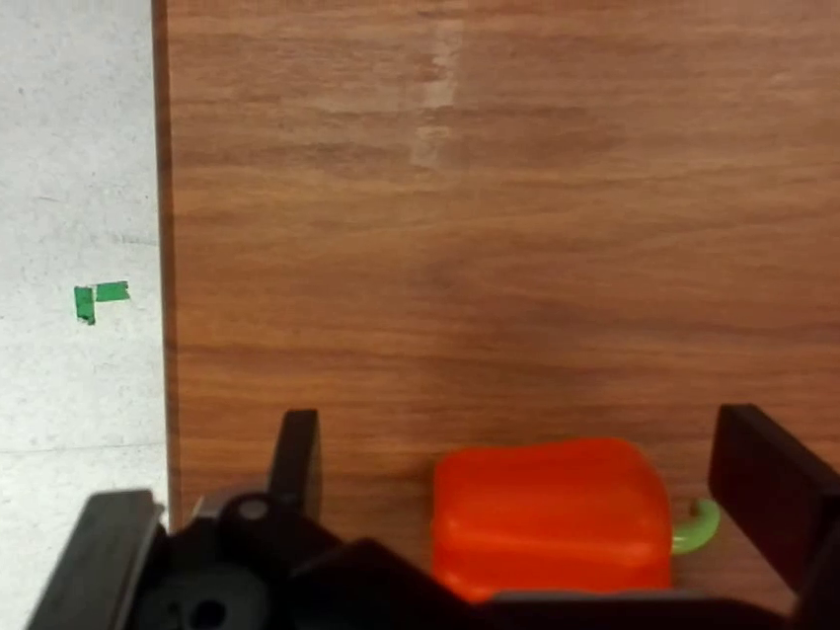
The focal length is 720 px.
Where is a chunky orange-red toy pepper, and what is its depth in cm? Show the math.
Pixel: (550, 510)
Edges: (433, 526), (669, 510)
Size in the image = √((669 - 433)² + (526 - 510)²) = 237 px
True size ≈ 5.6 cm
Depth = focal length · true size / size in the image = 720 · 5.6 / 237 = 17.0 cm
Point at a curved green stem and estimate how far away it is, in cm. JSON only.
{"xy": [694, 531], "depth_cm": 20.6}
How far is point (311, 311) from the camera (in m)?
0.20
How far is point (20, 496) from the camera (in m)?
0.94
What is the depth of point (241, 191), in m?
0.20
